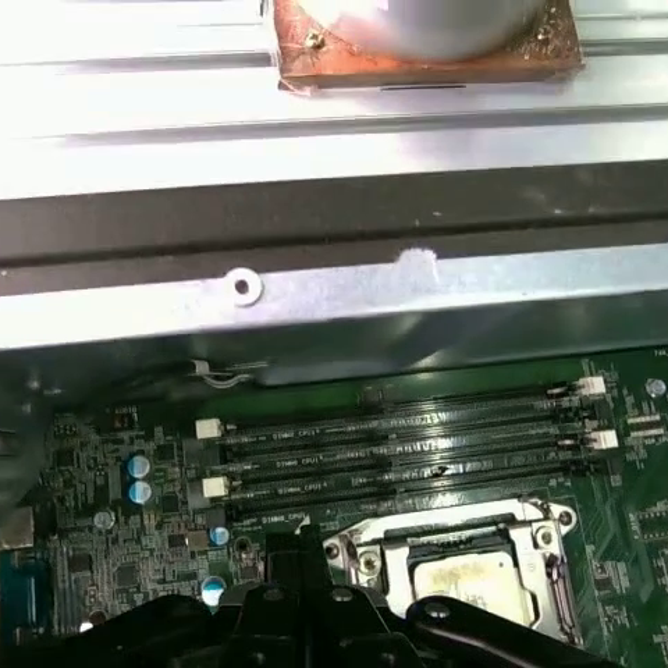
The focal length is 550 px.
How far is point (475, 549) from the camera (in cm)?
20.3
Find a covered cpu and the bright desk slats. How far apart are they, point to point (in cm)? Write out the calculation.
Covered cpu: at (454, 576), depth ≈ 19.9 cm
Bright desk slats: at (100, 112), depth ≈ 25.4 cm
Gap across the image ≈ 24.0 cm
Depth gap = 25.4 - 19.9 = 5.5 cm
Total distance = √(gap across the image² + depth gap²) = √(24.0² + 5.5²) = 24.6 cm
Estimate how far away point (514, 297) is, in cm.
7.2
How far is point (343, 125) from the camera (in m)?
0.265
